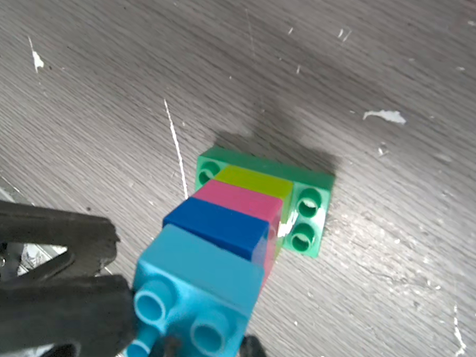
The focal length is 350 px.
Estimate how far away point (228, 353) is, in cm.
8.9
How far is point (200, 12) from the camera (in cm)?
17.3
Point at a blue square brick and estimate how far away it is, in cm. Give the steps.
Location: (238, 231)
Edge pixels: (176, 208), (266, 244)
Span in pixels = √((266 − 176)² + (244 − 208)²) = 97 px
Real span ≈ 3.3 cm
Distance = focal length × real span ÷ span in pixels = 350 × 3.3 ÷ 97 = 11.9 cm
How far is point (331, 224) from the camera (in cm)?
17.1
